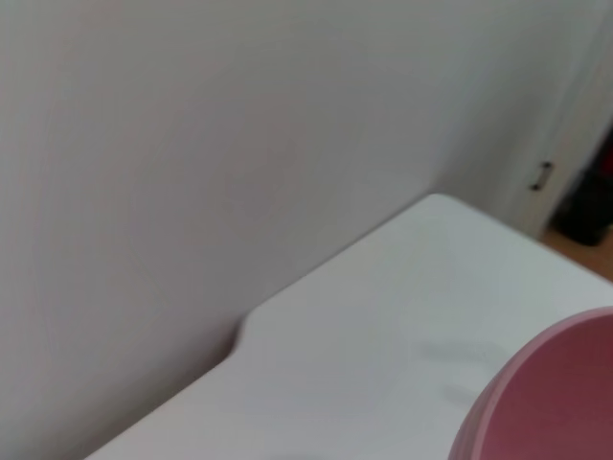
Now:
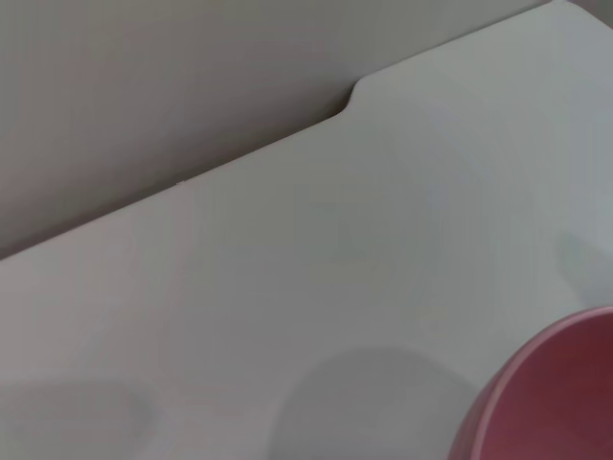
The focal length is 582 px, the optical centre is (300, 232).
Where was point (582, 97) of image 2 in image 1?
[466, 294]
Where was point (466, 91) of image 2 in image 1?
[354, 308]
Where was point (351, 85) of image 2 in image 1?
[237, 321]
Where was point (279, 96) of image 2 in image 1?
[158, 356]
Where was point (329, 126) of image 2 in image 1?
[215, 377]
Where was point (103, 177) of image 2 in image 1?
out of view
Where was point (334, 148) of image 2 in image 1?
[221, 402]
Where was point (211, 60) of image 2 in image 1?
[70, 355]
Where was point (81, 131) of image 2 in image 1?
out of view
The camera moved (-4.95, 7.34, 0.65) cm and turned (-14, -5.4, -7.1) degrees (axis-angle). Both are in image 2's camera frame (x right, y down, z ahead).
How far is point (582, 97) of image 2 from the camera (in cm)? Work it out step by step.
Same point in image 1: (466, 294)
Lens distortion: small
Without the rotation = (466, 294) rotated by (14, 5.4, 7.1) degrees = (527, 175)
Disparity in y = 175 - 97 = 78 px
Pixels from centre = 175 - 232 = -57 px
Depth = (focal length * move down - pixels from centre * move ahead) / disparity = (582 * 7.34 - (-57) * 0.65) / 78 = (4271.88 - (-37.05)) / 78 = 4308.93 / 78 = 55.2 cm
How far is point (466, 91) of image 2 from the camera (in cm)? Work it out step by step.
Same point in image 1: (354, 308)
Lens distortion: small
Without the rotation = (354, 308) rotated by (14, 5.4, 7.1) degrees = (409, 175)
Disparity in y = 175 - 91 = 84 px
Pixels from centre = 175 - 232 = -57 px
Depth = (focal length * move down - pixels from centre * move ahead) / disparity = (582 * 7.34 - (-57) * 0.65) / 84 = (4271.88 - (-37.05)) / 84 = 4308.93 / 84 = 51.3 cm
